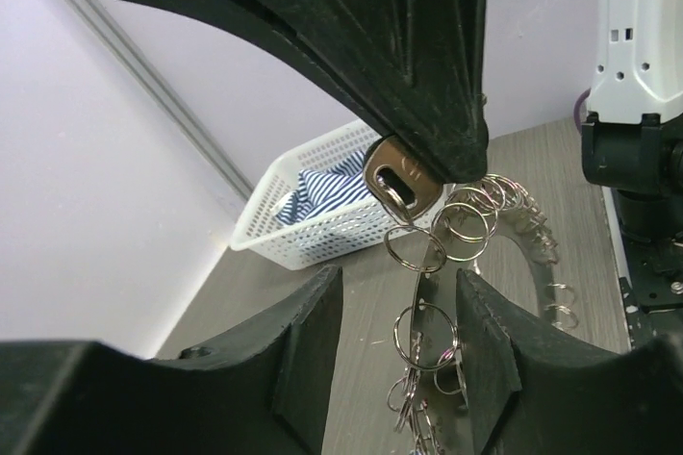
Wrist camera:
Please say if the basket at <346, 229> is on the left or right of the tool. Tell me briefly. With respect to the fingers, the basket at <346, 229> is located on the left.
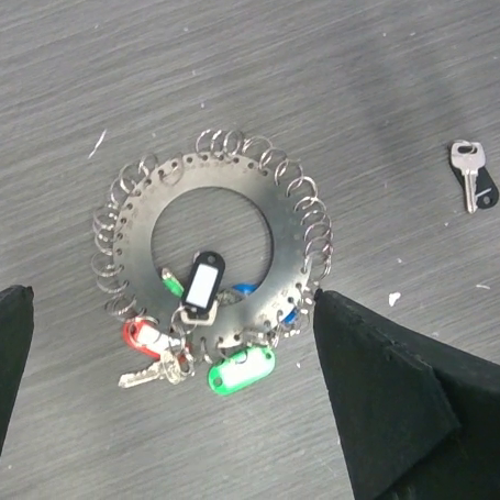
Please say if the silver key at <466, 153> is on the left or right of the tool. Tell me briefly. With respect to the fingers, the silver key at <466, 153> is located on the right.
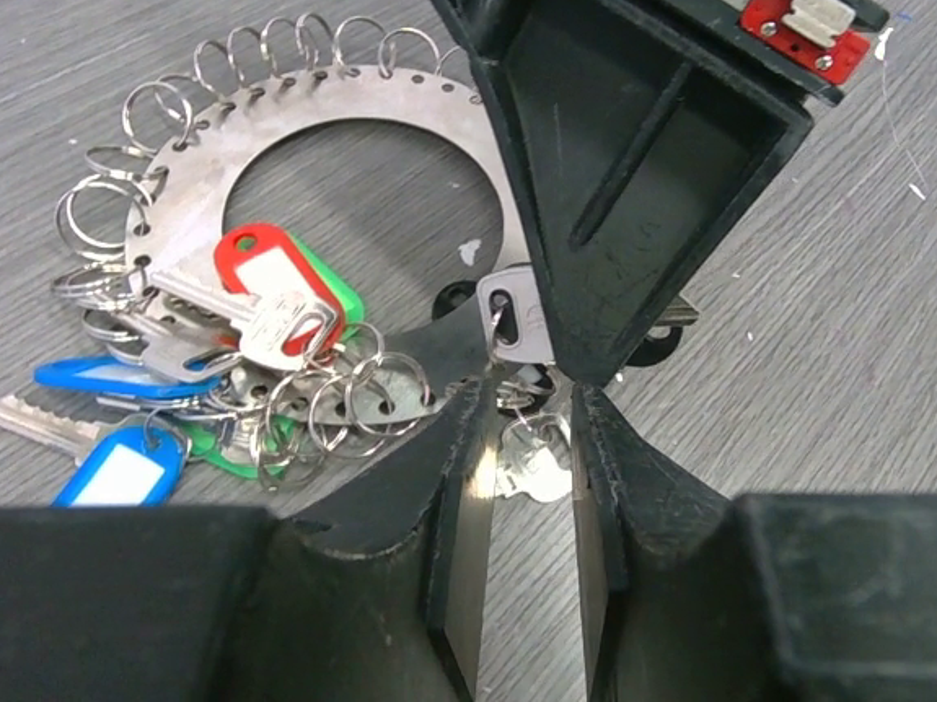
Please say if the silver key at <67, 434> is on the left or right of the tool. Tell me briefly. With respect to the fingers, the silver key at <67, 434> is located on the left.
